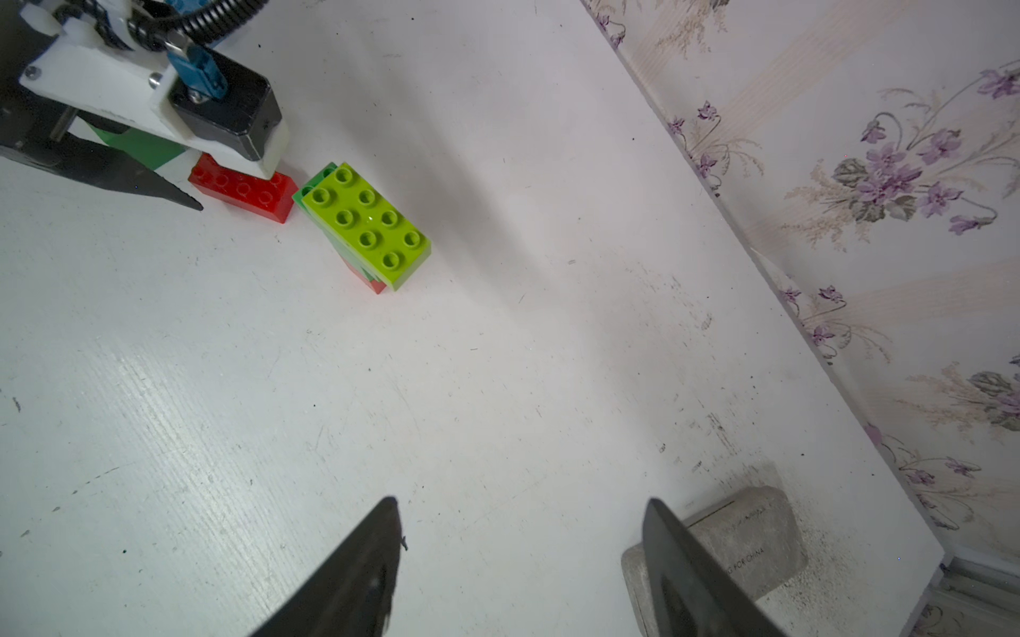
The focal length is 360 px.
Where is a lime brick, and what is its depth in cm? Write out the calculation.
Pixel: (363, 220)
Edge pixels: (318, 183), (413, 272)
Span in the image = √((413 − 318)² + (272 − 183)²) = 130 px
Physical span ≈ 6.8 cm
Distance = focal length × physical span ÷ span in the image = 360 × 6.8 ÷ 130 = 18.8 cm
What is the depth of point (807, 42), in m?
0.31
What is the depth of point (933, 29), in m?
0.25
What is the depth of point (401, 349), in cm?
30.1
